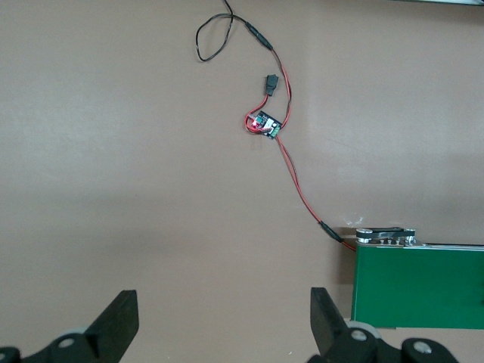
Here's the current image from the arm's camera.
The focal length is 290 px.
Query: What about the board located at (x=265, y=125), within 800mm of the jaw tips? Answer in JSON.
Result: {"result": true}
